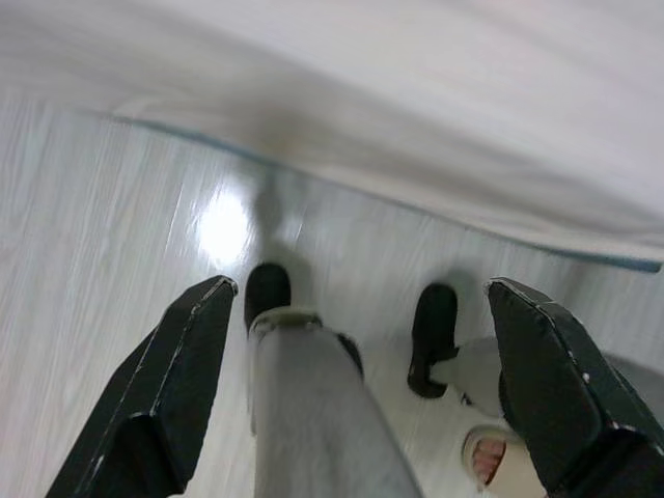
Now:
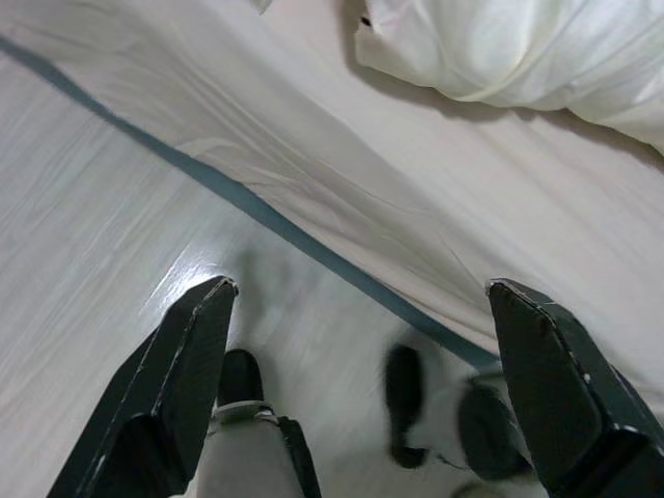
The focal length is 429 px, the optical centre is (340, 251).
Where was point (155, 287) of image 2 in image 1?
[162, 255]
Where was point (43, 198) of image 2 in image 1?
[16, 201]
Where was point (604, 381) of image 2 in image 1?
on the gripper
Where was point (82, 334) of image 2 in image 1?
[112, 317]
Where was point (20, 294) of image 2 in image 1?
[39, 298]
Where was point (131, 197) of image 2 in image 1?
[101, 172]
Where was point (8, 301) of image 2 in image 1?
[32, 308]
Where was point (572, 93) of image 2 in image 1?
out of view
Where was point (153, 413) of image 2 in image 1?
on the gripper
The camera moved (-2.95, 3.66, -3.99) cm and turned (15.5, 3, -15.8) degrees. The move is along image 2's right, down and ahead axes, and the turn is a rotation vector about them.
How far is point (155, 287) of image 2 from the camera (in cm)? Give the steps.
Match in image 1: (162, 255)
Lens distortion: small
With the camera's turn undone = (162, 255) rotated by (-15.5, -3, 15.8) degrees = (120, 319)
Disparity in x = 120 - 155 = -35 px
Pixels from centre = 120 - 340 = -220 px
Depth = (focal length * move right - pixels from centre * move ahead) / disparity = (429 * (-2.95) - (-220) * (-3.99)) / (-35) = (-1265.55 - 877.8) / (-35) = -2143.35 / (-35) = 61.2 cm
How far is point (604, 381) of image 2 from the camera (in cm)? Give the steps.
Match in image 1: it moves with the camera, so can't triangulate
Estimated depth ~ 7.2 cm
